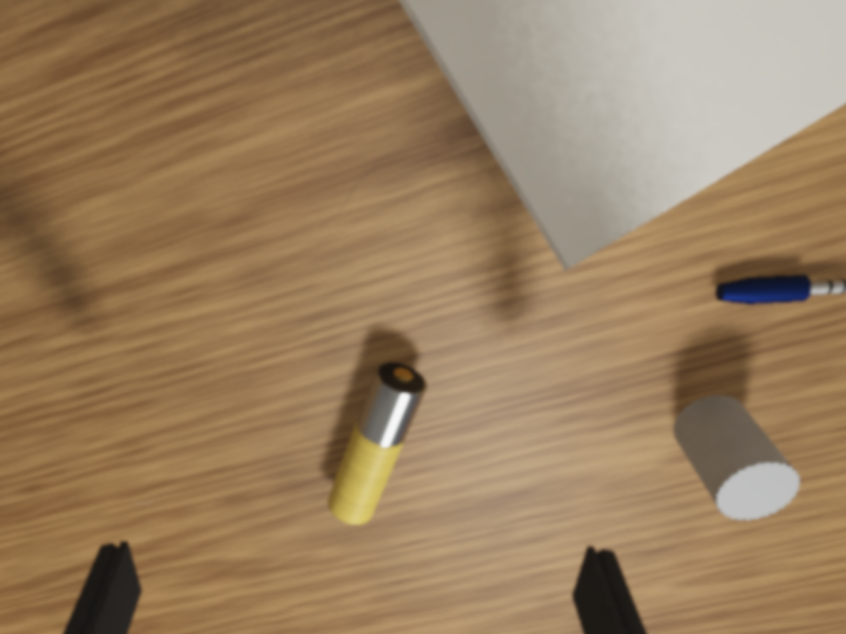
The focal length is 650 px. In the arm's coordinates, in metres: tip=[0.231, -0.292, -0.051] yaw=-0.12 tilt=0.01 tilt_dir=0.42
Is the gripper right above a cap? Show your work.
Cap: pixel (735, 458)
Where the gripper would land: (357, 453)
Gap right in the picture ≈ 0.097 m
Gap up in the picture ≈ 0.010 m
Picture right, in the arm's axes = (cos(yaw), sin(yaw)) = (cos(-0.12), sin(-0.12)) = (0.993, -0.120)
Picture up, in the arm's axes = (-sin(yaw), cos(yaw)) = (0.120, 0.993)
Move = gap right × picture right + gap up × picture up = 0.097 × (0.993, -0.120) + 0.010 × (0.120, 0.993) = (0.098, -0.002) m
Target = tip + move = (0.231, -0.292) + (0.098, -0.002) = (0.329, -0.294) m
Distance to move = √(0.098² + (-0.002)²) = 0.098 m
Lined up (within 0.02 m)? 0.098 ≥ 0.02, so no
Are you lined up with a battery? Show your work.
Battery: pixel (376, 441)
Where the gripper would land: (357, 453)
Gap right in the picture ≈ 0.005 m
Gap up in the picture ≈ 0.007 m
Picture right, in the arm's axes = (cos(yaw), sin(yaw)) = (cos(-0.12), sin(-0.12)) = (0.993, -0.120)
Picture up, in the arm's axes = (-sin(yaw), cos(yaw)) = (0.120, 0.993)
Move = gap right × picture right + gap up × picture up = 0.005 × (0.993, -0.120) + 0.007 × (0.120, 0.993) = (0.006, 0.006) m
Target = tip + move = (0.231, -0.292) + (0.006, 0.006) = (0.237, -0.286) m
Distance to move = √(0.006² + 0.006²) = 0.008 m
Lined up (within 0.02 m)? 0.008 < 0.02, so yes
